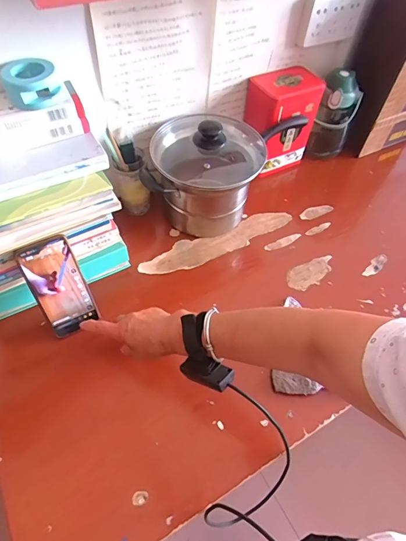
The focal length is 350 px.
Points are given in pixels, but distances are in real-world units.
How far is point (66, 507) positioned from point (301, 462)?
35.26 inches

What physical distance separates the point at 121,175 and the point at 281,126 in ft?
1.16

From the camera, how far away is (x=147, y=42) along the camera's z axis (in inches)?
22.43

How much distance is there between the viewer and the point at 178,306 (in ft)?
2.09

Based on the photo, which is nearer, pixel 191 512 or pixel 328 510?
pixel 191 512

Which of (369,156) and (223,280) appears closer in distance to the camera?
(223,280)

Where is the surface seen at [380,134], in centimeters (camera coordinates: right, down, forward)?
(44.1, -34.0, 88.0)

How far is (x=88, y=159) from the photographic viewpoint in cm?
51.7

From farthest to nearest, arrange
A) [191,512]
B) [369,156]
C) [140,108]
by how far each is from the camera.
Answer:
1. [369,156]
2. [140,108]
3. [191,512]

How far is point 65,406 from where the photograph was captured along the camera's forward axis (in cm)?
54.4

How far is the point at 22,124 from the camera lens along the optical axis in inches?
19.70

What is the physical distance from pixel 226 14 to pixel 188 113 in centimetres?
17.8

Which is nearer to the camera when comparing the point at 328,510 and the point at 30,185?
the point at 30,185

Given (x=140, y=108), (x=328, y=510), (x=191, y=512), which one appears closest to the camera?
(x=191, y=512)

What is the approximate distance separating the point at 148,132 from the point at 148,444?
1.835ft

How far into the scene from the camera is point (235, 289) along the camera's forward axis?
66.5cm

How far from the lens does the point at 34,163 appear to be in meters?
0.52

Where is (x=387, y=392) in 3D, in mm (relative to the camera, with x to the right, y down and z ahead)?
(124, 82, 239)

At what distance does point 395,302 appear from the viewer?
65.5 centimetres

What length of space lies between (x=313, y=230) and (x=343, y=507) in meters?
0.89

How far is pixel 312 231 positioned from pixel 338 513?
91.1 cm

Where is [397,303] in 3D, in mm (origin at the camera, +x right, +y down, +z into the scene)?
(361, 61, 655)

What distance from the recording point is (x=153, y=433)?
1.711 ft
